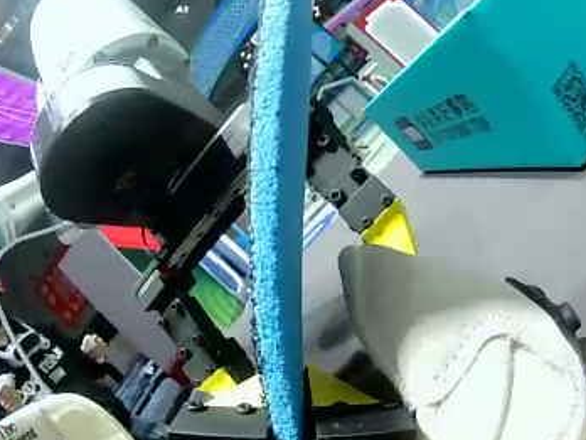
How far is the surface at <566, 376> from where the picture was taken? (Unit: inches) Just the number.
2.4

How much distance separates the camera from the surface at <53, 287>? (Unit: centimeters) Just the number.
477.4

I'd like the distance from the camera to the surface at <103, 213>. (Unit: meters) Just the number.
0.143

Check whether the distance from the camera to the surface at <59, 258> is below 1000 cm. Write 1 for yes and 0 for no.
1

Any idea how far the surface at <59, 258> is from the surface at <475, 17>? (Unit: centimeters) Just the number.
608.0

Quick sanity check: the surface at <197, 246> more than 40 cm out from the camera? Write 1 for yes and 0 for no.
0

